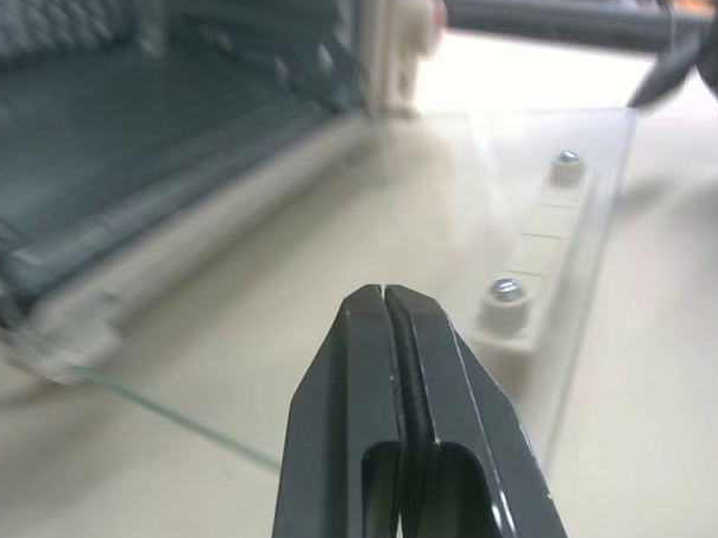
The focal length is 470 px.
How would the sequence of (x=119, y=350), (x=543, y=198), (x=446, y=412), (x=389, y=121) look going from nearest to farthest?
(x=446, y=412) → (x=119, y=350) → (x=543, y=198) → (x=389, y=121)

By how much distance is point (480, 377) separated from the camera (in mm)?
68

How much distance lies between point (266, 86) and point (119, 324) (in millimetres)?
212

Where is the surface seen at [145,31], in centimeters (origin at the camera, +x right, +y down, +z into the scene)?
(-16.3, -18.2, 35.4)

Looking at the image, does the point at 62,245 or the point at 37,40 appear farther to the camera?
the point at 37,40

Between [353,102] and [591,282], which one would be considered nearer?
[591,282]

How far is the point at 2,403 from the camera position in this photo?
0.503 feet

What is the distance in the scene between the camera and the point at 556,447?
5.92 inches

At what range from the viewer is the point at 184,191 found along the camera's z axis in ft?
0.705

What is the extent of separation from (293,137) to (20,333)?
171 mm

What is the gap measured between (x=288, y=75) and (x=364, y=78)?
56 millimetres

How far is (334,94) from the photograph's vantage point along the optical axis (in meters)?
0.325

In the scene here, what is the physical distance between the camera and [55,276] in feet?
0.539

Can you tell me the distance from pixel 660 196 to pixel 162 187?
11.11 inches

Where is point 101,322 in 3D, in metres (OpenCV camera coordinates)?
(-0.094, 0.020, 0.169)

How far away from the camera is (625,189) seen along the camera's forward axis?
290 mm

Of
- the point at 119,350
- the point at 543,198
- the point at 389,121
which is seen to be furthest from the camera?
the point at 389,121

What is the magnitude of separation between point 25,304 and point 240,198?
0.101 metres

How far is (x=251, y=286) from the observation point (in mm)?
205

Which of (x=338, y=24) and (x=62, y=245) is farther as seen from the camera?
(x=338, y=24)

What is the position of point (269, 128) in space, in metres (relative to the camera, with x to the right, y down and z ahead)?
(-0.053, -0.083, 0.277)

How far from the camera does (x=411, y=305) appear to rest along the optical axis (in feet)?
0.265

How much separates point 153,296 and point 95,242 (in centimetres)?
3.0
